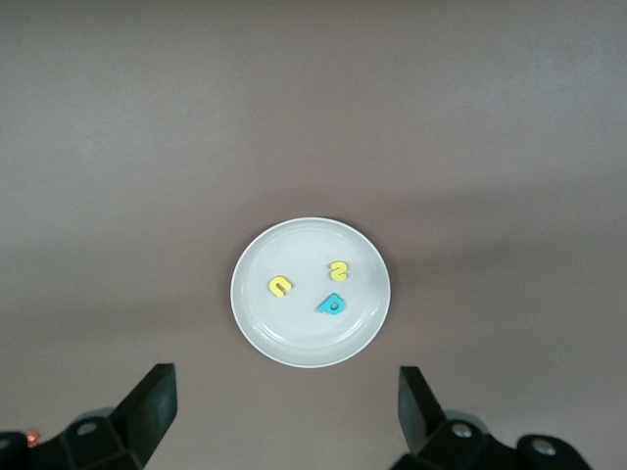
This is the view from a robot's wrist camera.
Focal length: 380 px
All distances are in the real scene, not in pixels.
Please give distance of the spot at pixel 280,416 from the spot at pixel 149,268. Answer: ~274 millimeters
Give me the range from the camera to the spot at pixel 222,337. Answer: ~506 millimeters
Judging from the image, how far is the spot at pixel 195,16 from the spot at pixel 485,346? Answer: ~551 millimeters
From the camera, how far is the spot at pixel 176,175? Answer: ~460 millimeters
